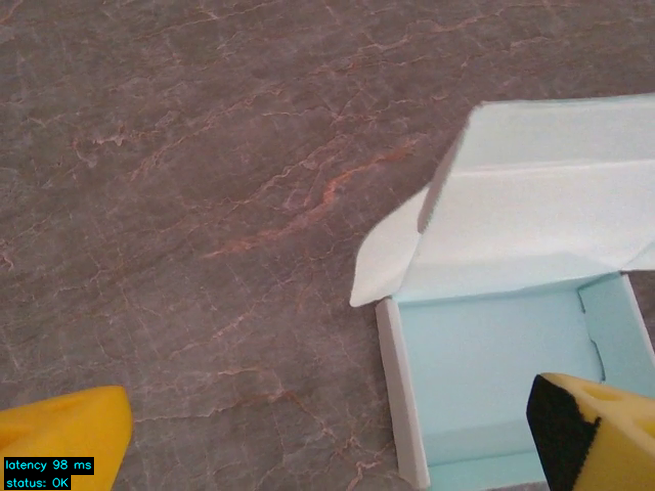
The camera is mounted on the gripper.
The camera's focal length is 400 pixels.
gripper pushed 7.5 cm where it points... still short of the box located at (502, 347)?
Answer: yep
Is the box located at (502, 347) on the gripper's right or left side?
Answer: Right for the box located at (502, 347).
